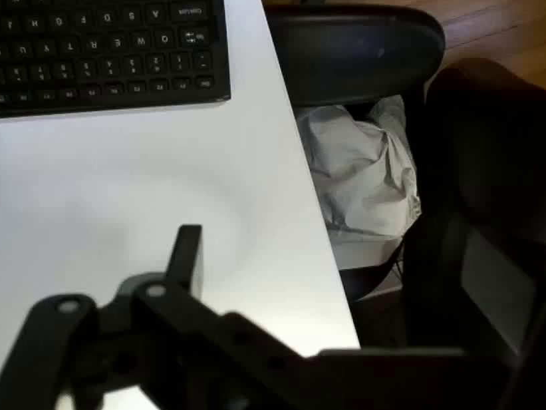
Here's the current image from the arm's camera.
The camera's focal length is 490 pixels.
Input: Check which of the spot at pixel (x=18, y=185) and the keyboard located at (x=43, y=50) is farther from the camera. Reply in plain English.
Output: In terms of distance to the camera, between the spot at pixel (x=18, y=185) and the keyboard located at (x=43, y=50) the larger belongs to the spot at pixel (x=18, y=185).
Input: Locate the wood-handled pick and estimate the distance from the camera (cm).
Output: This image doesn't seem to have a wood-handled pick in it.
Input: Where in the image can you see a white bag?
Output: (x=361, y=164)
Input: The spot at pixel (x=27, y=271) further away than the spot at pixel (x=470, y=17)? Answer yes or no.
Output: no
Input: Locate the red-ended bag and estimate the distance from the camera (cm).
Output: This image doesn't seem to have a red-ended bag in it.
